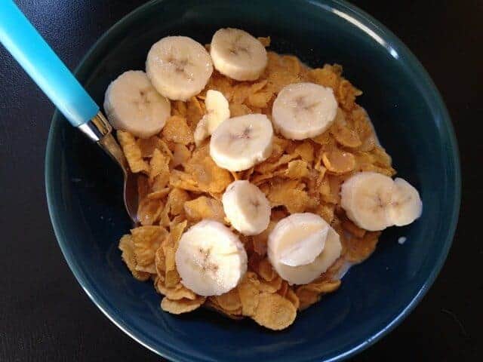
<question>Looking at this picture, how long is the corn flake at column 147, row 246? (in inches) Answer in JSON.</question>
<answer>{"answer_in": 0.8}</answer>
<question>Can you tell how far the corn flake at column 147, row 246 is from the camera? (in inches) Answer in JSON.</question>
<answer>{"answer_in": 14.9}</answer>
